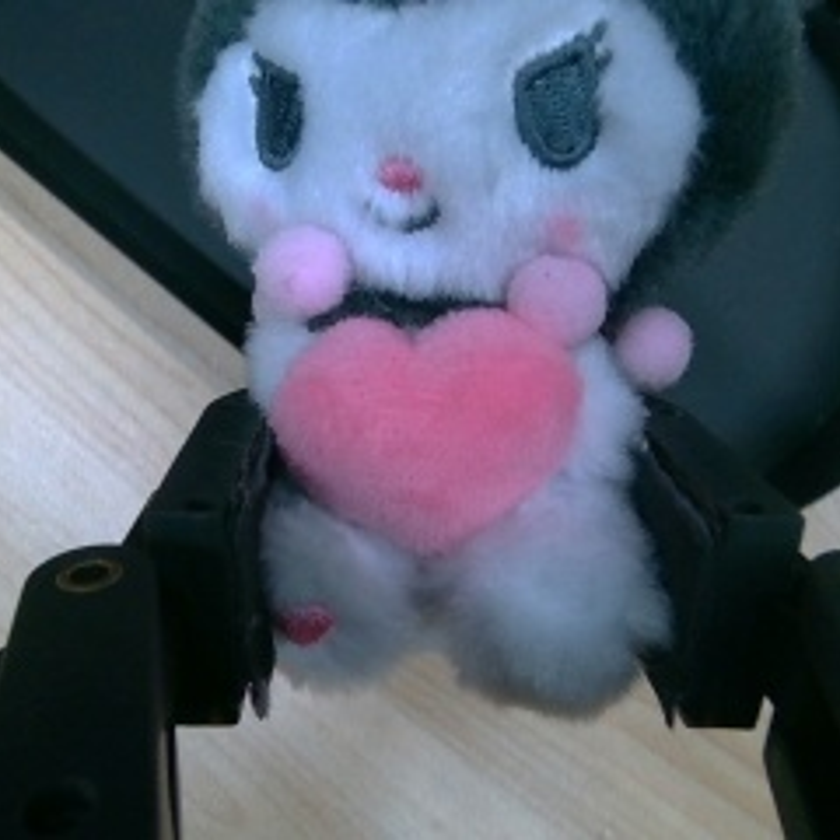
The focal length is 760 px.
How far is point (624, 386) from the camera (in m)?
0.07
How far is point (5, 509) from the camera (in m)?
0.19
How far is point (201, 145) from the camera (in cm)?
7.6
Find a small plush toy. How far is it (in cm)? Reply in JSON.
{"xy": [477, 155], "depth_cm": 6.5}
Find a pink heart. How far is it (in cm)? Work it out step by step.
Position in the image: (421, 421)
Edge pixels: (315, 345), (537, 485)
Span in the image = √((537 - 315)² + (485 - 345)²) = 262 px
Physical span ≈ 2.3 cm
Distance from the camera = focal length × physical span / span in the image = 760 × 2.3 / 262 = 6.7 cm
